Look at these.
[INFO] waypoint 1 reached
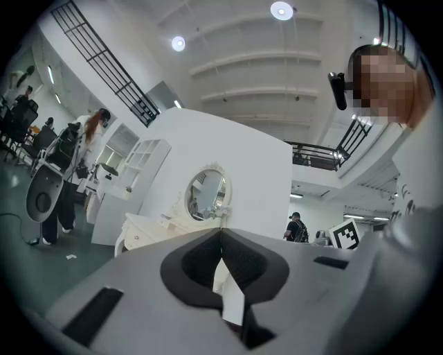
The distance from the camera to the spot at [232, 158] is 44 in.
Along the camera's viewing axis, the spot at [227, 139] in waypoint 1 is 51 in out.
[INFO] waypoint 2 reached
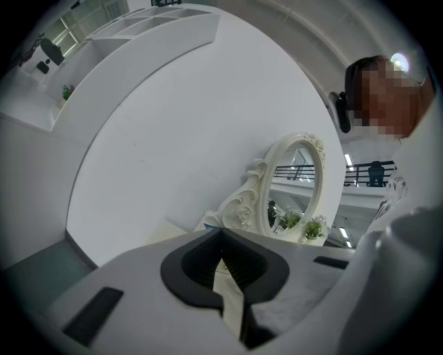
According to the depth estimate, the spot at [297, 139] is 18 in from the camera.
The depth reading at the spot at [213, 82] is 18 in.
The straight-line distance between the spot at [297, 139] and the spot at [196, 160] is 21 in.
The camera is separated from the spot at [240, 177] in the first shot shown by 39 in.
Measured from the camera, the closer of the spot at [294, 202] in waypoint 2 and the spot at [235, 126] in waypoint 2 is the spot at [235, 126] in waypoint 2.
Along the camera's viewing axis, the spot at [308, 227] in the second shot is 18 in out.
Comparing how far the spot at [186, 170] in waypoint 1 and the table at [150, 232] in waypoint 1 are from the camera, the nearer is the table at [150, 232] in waypoint 1.
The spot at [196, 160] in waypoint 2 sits 17 in from the camera.
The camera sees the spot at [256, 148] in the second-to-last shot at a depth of 43 in.
